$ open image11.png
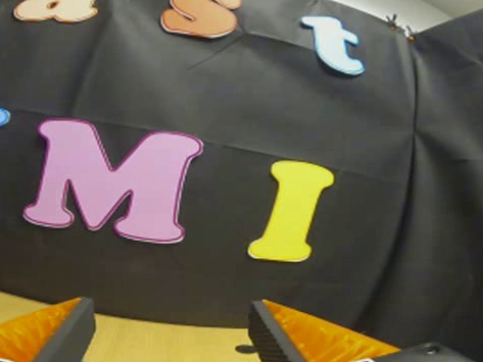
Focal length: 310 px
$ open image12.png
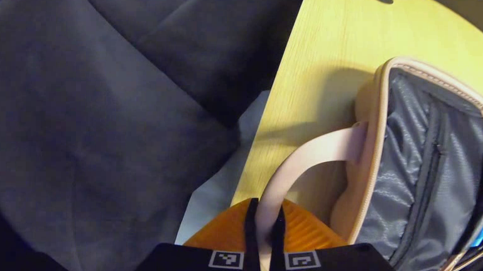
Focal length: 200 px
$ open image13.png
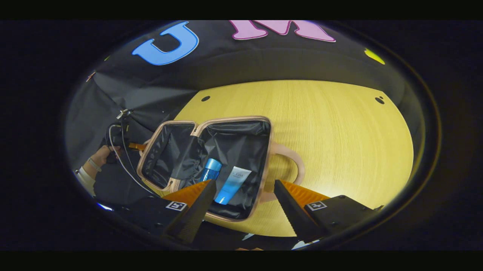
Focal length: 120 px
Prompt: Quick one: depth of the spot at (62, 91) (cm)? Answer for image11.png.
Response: 60.1

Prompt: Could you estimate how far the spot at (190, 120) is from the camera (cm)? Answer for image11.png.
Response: 68.8

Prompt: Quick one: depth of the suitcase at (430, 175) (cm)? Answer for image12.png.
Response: 12.6

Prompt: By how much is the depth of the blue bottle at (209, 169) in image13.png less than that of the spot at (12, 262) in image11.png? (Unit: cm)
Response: 28.3

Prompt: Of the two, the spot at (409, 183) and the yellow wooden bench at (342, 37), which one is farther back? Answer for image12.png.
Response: yellow wooden bench at (342, 37)

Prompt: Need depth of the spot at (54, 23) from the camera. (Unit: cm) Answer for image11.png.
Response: 58.7

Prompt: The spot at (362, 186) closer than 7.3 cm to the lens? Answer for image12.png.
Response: No.

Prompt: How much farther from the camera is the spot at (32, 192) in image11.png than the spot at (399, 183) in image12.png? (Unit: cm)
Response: 46.4

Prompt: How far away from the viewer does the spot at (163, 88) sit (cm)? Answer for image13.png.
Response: 47.1

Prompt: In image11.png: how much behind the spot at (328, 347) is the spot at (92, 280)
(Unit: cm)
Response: 54.8

